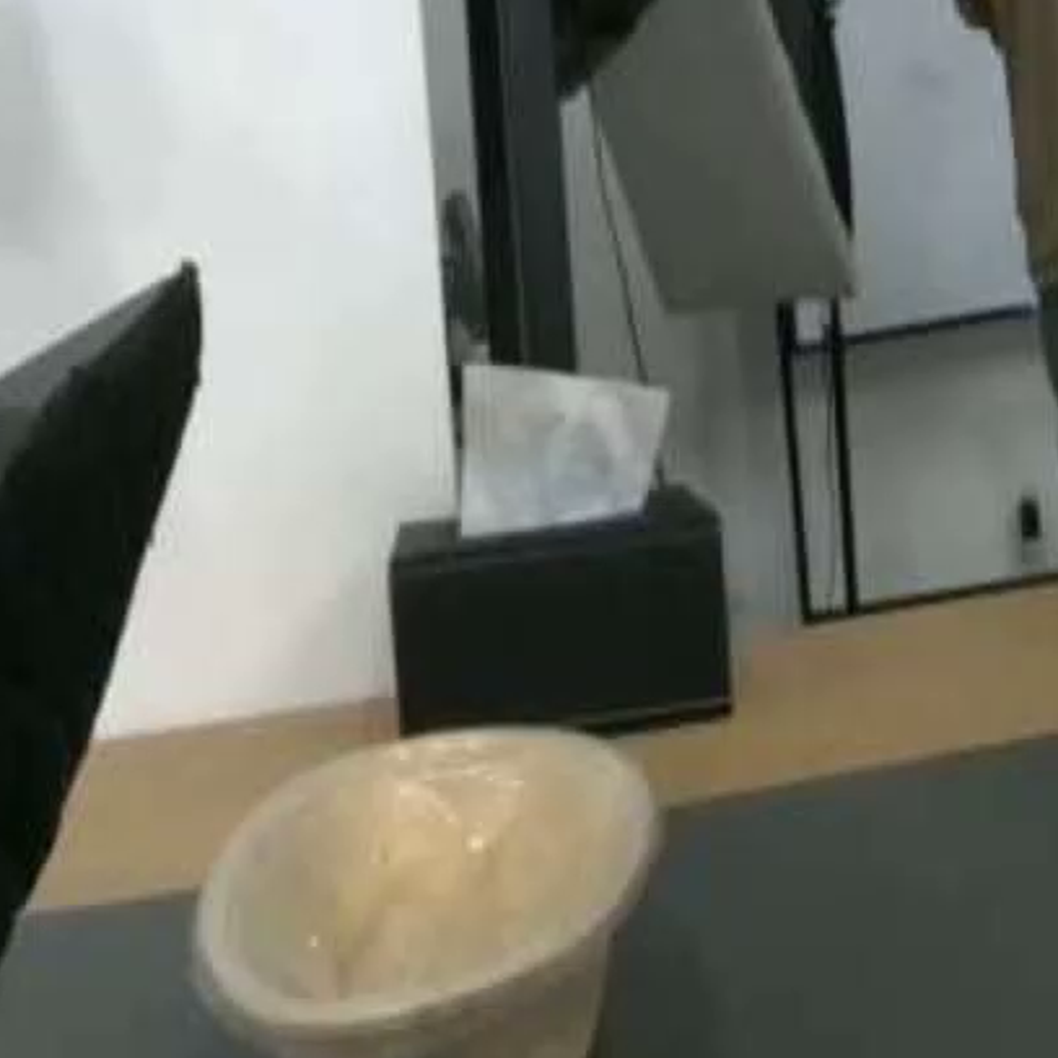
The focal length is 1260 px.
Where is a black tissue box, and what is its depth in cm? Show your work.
Position in the image: (574, 626)
Endpoints: (394, 629), (725, 604)
Size in pixels = sqrt((725 - 394)^2 + (629 - 604)^2) = 332 px
True size: about 19.7 cm
Distance = focal length * true size / size in pixels = 1260 * 19.7 / 332 = 74.8 cm
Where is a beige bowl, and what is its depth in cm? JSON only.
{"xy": [408, 919], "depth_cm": 48.0}
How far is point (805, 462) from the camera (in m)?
3.128
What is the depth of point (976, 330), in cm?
312.1
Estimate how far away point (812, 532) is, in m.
3.138
